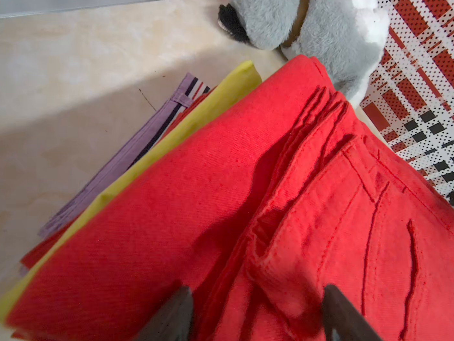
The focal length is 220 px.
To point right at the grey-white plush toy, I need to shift 9.4 cm right and 12.8 cm up.
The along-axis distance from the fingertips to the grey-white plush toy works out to 28.3 cm.
